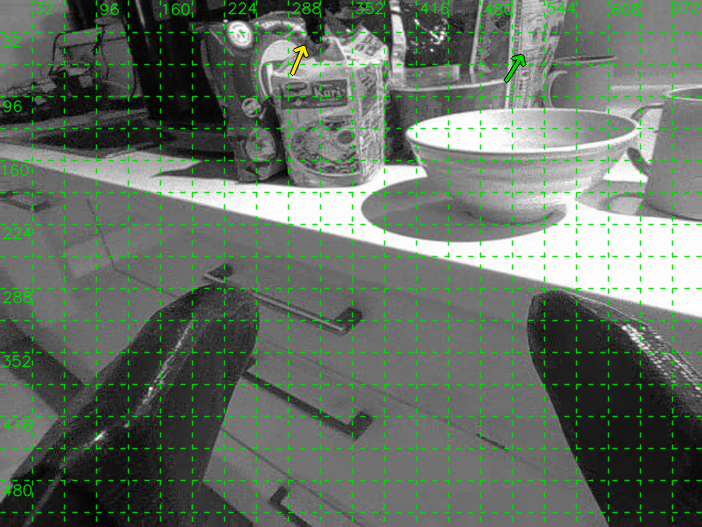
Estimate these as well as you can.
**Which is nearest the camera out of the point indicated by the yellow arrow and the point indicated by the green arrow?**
The point indicated by the yellow arrow

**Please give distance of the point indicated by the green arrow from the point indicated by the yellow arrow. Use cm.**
32.2 cm

